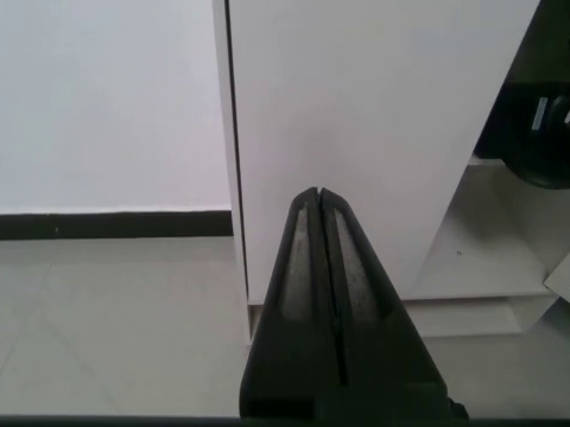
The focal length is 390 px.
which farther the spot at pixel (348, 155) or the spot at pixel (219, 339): spot at pixel (219, 339)
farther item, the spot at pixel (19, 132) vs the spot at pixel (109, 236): spot at pixel (109, 236)
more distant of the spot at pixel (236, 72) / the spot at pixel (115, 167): spot at pixel (115, 167)
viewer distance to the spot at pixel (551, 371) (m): 0.536
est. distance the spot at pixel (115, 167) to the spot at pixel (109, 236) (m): 0.134
